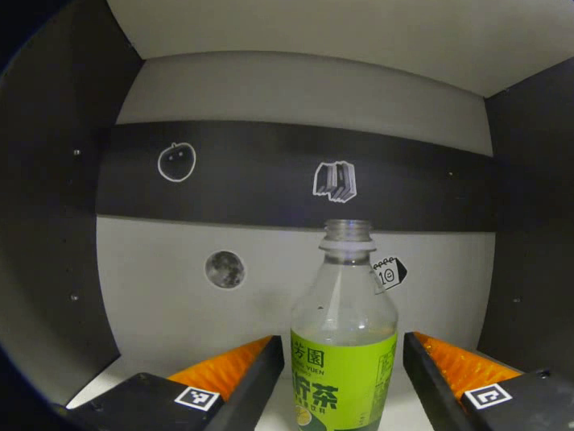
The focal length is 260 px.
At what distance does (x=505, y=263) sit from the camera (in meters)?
0.233

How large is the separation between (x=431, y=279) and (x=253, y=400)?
0.240 meters

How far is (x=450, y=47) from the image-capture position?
0.607 feet

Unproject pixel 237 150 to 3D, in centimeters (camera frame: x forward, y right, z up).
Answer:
(24.9, -5.2, 7.3)

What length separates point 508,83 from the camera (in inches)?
8.03

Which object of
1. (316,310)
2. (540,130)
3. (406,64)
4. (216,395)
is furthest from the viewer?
(406,64)

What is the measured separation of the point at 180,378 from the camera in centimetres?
9.6

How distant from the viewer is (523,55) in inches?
5.49

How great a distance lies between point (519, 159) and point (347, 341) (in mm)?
312

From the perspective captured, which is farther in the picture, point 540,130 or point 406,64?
point 406,64

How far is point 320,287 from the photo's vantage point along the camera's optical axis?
0.413 ft

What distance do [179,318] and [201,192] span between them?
152 millimetres

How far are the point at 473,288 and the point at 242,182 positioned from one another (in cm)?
31.0

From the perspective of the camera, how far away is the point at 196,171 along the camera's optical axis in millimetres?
247

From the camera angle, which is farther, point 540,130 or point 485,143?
point 485,143

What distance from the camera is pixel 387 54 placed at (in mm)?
233

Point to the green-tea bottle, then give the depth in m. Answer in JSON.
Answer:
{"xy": [344, 341], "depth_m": 0.106}

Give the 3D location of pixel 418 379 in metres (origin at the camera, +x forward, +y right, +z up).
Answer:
(0.097, 0.063, -0.100)
